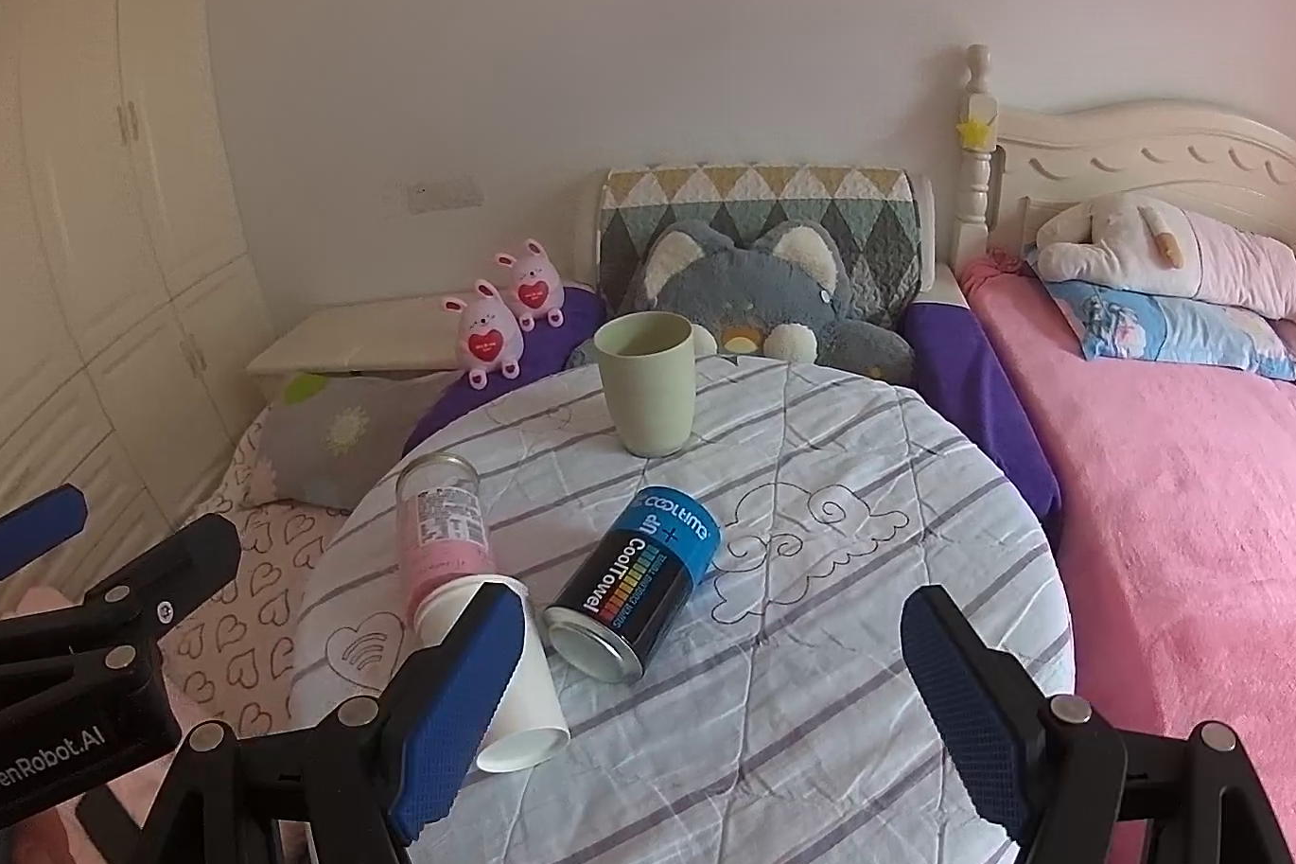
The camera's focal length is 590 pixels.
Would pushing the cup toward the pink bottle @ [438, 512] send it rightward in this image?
No.
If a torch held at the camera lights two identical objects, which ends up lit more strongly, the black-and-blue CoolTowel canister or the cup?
The black-and-blue CoolTowel canister.
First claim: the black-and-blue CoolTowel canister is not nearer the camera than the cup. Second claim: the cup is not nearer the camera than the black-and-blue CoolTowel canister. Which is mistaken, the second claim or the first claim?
The first claim.
